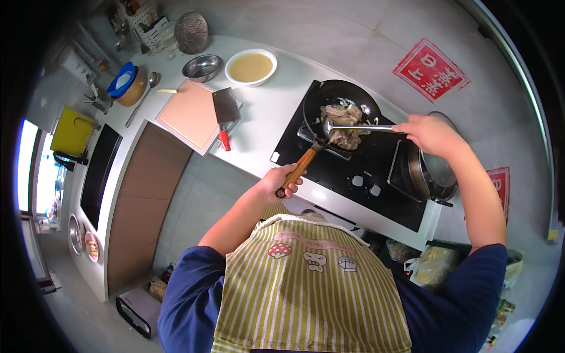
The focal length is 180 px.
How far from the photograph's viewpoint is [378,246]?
1223 millimetres

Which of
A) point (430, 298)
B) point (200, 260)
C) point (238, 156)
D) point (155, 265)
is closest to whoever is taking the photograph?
point (430, 298)

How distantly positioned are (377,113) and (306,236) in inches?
21.46

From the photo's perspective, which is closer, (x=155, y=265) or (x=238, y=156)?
(x=238, y=156)

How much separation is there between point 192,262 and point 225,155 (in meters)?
0.47

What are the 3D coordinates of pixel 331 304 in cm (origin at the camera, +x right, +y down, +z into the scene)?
(4.8, 15.7, 18.7)

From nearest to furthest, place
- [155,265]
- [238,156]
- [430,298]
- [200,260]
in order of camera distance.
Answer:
1. [430,298]
2. [200,260]
3. [238,156]
4. [155,265]

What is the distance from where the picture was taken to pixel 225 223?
0.39 meters

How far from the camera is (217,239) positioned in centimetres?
35.7

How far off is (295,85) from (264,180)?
533 millimetres

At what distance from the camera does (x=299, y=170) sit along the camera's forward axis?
489 millimetres

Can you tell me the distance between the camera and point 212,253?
1.076 ft

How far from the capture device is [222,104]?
658 millimetres

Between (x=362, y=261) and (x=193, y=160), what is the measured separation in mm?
1551

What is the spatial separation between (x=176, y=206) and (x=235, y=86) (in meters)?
1.21

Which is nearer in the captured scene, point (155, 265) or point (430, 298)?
point (430, 298)

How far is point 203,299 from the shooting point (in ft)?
0.60

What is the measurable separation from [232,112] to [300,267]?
0.63m

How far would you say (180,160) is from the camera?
1330 mm

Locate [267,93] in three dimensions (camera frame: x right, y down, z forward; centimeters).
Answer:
(-11.5, -38.7, 72.1)

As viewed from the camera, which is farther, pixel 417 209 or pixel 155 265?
pixel 155 265

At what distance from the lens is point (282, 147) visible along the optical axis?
699 millimetres

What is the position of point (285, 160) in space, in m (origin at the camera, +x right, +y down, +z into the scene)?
(-0.032, -0.084, 0.716)
